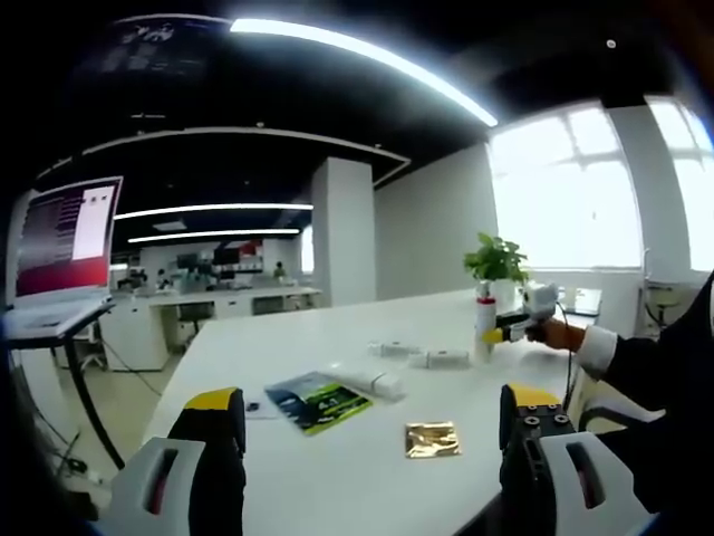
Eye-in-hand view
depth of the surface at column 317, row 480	6.6 in
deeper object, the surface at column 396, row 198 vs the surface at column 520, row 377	The surface at column 396, row 198
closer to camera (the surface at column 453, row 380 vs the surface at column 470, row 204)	The surface at column 453, row 380
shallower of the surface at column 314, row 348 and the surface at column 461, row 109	The surface at column 314, row 348
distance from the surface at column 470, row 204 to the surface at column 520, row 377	109.9 in
